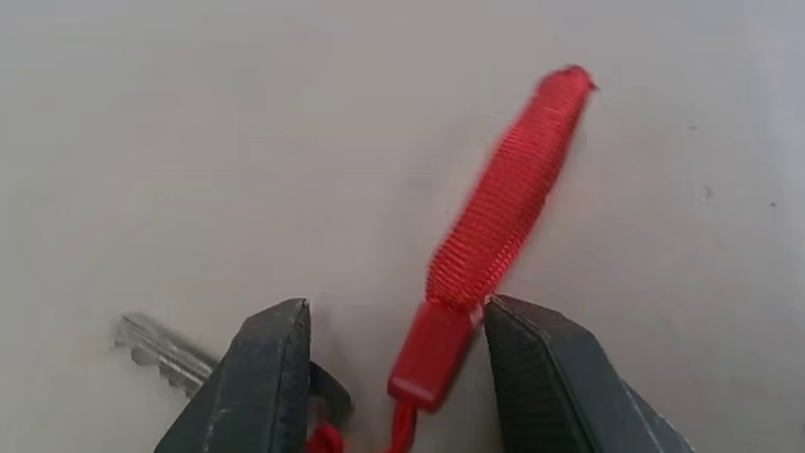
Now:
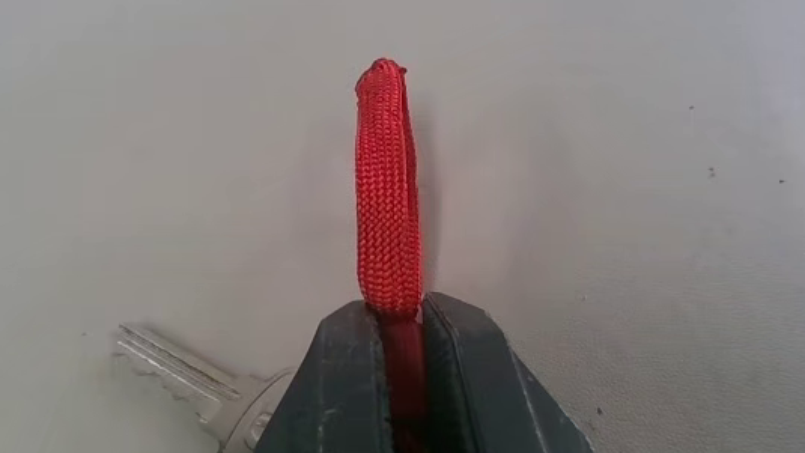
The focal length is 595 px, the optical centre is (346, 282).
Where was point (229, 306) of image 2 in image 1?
[239, 296]
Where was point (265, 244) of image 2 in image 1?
[278, 236]
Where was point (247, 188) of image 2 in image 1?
[261, 180]
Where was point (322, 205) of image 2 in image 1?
[337, 201]
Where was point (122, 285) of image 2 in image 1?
[131, 269]
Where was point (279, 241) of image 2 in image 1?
[292, 234]
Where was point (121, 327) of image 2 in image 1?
[128, 311]
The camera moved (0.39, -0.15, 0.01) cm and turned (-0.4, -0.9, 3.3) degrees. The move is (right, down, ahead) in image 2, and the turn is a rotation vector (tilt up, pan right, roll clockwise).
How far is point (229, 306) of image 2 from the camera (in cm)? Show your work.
Match in image 1: (239, 296)
Lens distortion: small
Without the rotation = (239, 296) rotated by (0.4, 0.9, -3.3) degrees = (249, 298)
Disparity in x = 249 − 229 = 20 px
Pixels from centre = 249 − 346 = -97 px
Depth = (focal length × move right − pixels from centre × move ahead) / disparity = (595 × 0.39 − (-97) × 0.01) / 20 = (232.05 − (-0.97)) / 20 = 233.02 / 20 = 11.7 cm
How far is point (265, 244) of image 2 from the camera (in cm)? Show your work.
Match in image 1: (278, 236)
Lens distortion: small
Without the rotation = (278, 236) rotated by (0.4, 0.9, -3.3) degrees = (285, 236)
Disparity in x = 285 − 265 = 20 px
Pixels from centre = 285 − 346 = -61 px
Depth = (focal length × move right − pixels from centre × move ahead) / disparity = (595 × 0.39 − (-61) × 0.01) / 20 = (232.05 − (-0.61)) / 20 = 232.66 / 20 = 11.6 cm
